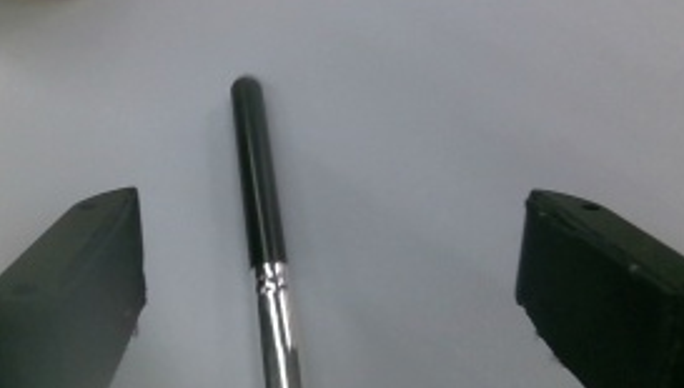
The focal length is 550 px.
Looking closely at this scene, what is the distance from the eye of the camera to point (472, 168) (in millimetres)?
191

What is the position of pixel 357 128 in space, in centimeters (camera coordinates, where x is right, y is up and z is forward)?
(0.5, 2.3, 19.7)

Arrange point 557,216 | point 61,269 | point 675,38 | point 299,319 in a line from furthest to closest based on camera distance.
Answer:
point 675,38 → point 299,319 → point 557,216 → point 61,269

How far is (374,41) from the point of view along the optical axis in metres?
0.21

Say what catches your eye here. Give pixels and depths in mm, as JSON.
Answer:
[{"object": "brush", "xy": [261, 214], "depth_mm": 170}]

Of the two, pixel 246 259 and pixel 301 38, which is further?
pixel 301 38

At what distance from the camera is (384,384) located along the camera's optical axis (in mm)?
160

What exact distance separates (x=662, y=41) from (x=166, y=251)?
7.74 inches

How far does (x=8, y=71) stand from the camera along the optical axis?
206 millimetres

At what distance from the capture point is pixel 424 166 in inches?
7.50

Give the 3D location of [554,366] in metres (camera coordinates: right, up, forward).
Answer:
(0.060, -0.049, 0.163)

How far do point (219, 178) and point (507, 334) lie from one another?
104mm

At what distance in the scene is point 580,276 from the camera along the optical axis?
8.7 cm

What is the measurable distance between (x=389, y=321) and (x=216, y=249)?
0.06m

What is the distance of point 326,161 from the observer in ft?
0.63

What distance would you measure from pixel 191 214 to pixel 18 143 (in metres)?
0.07

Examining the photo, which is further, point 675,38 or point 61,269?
point 675,38

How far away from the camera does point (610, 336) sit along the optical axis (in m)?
0.08
